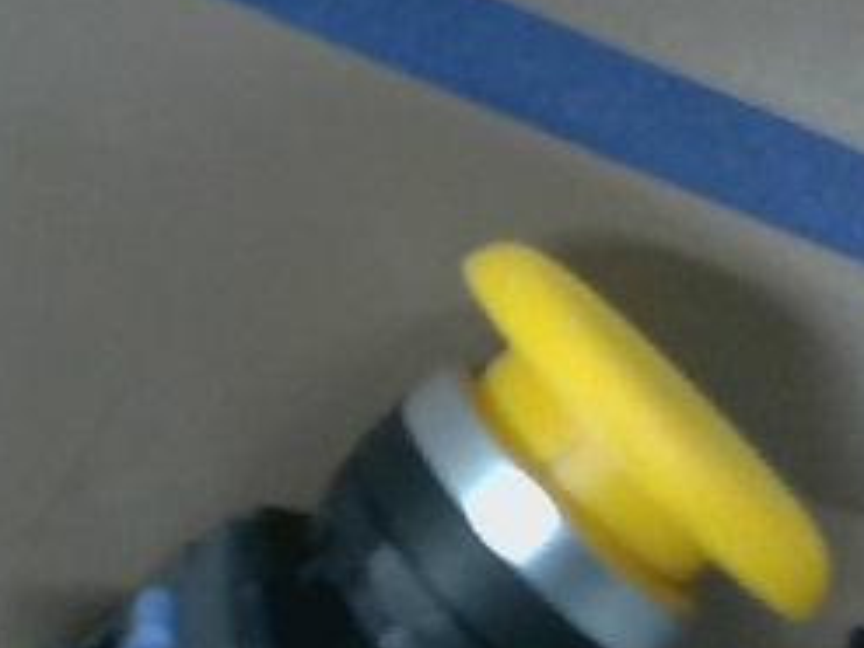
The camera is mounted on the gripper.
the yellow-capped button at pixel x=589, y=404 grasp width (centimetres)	1.5
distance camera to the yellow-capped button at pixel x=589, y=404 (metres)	0.126
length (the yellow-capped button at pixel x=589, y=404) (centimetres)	3.4
